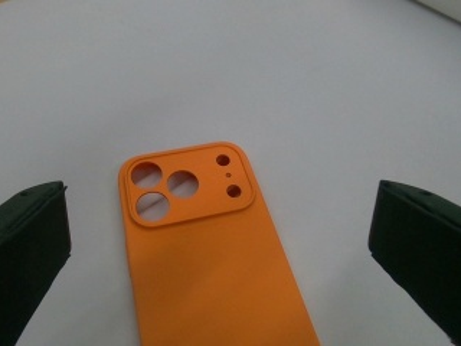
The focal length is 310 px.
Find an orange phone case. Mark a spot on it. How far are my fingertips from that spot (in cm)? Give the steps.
Where the fingertips would meet: pixel (212, 193), depth ≈ 11.4 cm
Orange phone case: pixel (216, 291), depth ≈ 14.5 cm
Ahead = object depth - fingertip depth = 14.5 - 11.4 = 3.1 cm
Right of the fingertips ≈ 0.5 cm
Down from the fingertips ≈ 4.8 cm
Straight-line distance = sqrt(ahead^2 + right^2 + down^2) = sqrt(3.1^2 + 0.5^2 + 4.8^2) = 5.7 cm
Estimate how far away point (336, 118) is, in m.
0.214
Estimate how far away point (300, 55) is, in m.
0.247
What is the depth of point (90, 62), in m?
0.236
